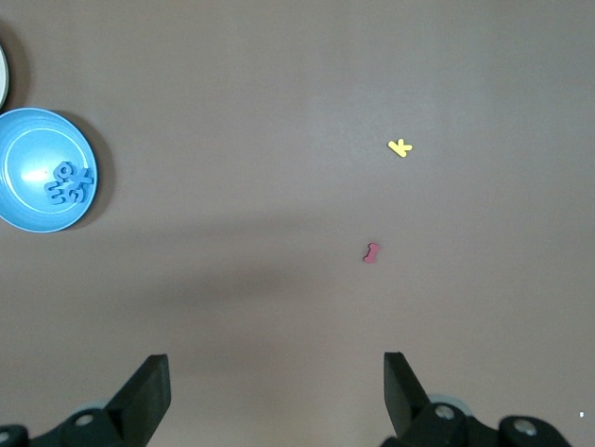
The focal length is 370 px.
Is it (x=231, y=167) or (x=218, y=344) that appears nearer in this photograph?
(x=231, y=167)

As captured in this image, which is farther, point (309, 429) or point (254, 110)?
point (309, 429)

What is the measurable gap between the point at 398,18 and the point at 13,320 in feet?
2.690

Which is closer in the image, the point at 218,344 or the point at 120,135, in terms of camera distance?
the point at 120,135

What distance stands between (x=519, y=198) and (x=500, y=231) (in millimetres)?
59

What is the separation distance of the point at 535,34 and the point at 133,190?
0.671 meters

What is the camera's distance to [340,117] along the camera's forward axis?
57.3 cm

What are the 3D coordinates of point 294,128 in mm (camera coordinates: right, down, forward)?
(-5, -151, 578)

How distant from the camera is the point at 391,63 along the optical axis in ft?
1.828

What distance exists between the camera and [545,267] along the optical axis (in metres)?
0.591

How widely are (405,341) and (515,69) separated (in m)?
0.467

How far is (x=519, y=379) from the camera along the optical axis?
2.038ft

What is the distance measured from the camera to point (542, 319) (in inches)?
23.77

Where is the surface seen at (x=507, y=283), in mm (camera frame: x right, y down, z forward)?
(349, 99, 598)

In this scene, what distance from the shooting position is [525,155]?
56.7 cm

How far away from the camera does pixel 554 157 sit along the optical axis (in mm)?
566

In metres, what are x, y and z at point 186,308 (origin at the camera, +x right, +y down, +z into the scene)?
(-0.191, 0.146, 0.630)

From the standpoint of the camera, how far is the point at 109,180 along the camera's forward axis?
0.603 metres

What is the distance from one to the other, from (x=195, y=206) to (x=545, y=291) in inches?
23.45

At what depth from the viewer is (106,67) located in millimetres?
577

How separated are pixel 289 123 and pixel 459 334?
452 millimetres
